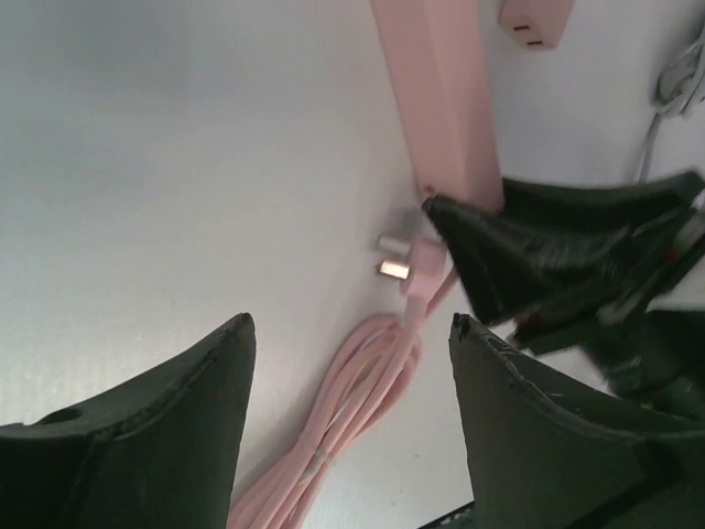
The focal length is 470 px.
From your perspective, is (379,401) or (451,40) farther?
(379,401)

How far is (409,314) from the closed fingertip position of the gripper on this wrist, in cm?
14.3

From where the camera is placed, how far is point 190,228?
8.00 inches

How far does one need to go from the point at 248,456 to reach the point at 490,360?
18.9cm

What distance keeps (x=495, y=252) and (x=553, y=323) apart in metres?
0.044

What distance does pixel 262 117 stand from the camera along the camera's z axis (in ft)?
0.697

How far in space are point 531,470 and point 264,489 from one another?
0.721 ft

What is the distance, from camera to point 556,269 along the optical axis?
0.204m

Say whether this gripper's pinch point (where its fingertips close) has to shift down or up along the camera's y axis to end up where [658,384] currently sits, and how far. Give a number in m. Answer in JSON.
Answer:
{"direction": "down", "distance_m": 0.035}

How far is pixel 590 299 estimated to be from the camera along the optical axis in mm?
195

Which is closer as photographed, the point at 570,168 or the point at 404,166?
the point at 404,166

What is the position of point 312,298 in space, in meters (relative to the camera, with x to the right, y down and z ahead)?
(-0.021, 0.018, 0.254)

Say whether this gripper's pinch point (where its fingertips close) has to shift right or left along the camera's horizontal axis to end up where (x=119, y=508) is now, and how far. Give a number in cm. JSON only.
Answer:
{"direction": "left", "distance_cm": 3.2}

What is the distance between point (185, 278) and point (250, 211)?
1.65 inches

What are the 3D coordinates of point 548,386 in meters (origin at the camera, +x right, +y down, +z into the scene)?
(0.036, 0.023, 0.087)

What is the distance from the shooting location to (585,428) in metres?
0.062

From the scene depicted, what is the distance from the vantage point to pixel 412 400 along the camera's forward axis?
329 millimetres

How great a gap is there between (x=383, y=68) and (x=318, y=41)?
0.138 ft

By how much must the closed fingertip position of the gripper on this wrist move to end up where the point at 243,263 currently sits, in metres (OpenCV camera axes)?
(-0.051, -0.019, 0.074)

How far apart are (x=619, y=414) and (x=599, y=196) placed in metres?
0.185

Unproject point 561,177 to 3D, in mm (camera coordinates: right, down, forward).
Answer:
(173, -72, 389)

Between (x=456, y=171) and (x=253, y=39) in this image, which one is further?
(x=456, y=171)

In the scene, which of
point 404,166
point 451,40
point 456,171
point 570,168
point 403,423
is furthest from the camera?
point 570,168

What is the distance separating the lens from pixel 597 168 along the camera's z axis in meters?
0.425

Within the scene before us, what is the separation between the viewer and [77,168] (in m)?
0.172

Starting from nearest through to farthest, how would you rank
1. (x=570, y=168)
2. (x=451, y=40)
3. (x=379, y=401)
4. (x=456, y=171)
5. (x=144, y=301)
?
(x=144, y=301)
(x=451, y=40)
(x=456, y=171)
(x=379, y=401)
(x=570, y=168)

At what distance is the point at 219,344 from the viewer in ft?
0.372
